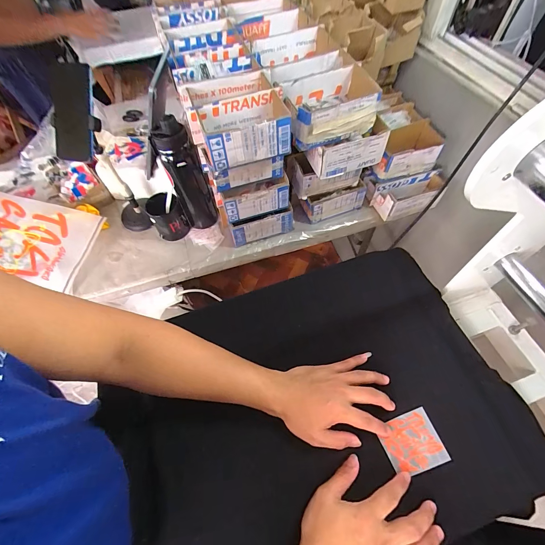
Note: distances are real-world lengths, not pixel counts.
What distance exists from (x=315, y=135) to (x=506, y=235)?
1.154 feet

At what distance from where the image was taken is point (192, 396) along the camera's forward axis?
365 millimetres

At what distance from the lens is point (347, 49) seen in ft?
2.012

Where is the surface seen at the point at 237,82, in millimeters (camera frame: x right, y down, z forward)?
(-68, -367, 558)

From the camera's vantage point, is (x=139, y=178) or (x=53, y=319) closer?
(x=53, y=319)

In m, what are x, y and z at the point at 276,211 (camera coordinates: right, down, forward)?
(0.010, -0.146, 0.692)

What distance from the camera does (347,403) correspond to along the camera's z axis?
38.6 centimetres

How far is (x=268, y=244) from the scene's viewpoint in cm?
75.0

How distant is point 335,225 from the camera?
774mm

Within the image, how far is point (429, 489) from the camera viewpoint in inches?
14.39

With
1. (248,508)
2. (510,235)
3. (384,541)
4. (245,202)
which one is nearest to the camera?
(384,541)

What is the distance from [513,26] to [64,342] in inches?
41.44

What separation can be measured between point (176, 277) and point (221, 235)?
15.8 centimetres

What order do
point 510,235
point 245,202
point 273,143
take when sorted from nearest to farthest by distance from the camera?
point 510,235 → point 273,143 → point 245,202

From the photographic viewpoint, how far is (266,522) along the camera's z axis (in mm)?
365

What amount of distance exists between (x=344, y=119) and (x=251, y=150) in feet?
0.613

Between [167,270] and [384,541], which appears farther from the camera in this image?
[167,270]

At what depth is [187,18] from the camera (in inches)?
28.15

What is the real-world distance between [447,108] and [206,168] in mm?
645

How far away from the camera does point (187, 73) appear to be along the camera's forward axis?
582 mm

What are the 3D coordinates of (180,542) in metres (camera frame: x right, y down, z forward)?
(-0.115, 0.335, 0.359)

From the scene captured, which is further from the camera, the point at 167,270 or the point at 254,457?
the point at 167,270

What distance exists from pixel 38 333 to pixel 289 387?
286 mm
